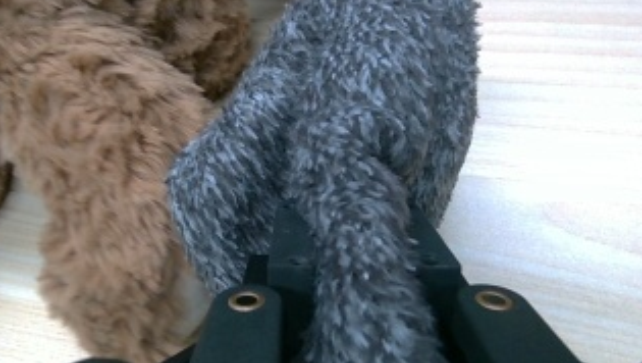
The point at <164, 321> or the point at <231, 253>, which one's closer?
the point at <231, 253>
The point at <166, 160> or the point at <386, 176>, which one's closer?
the point at <386, 176>
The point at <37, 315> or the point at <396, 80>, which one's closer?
the point at <396, 80>
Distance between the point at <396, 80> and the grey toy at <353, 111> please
1.0 centimeters
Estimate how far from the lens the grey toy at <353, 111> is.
8.4 centimeters
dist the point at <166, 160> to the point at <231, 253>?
4.6 centimeters
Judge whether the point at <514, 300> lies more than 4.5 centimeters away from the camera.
yes
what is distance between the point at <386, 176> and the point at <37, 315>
15.6 centimeters
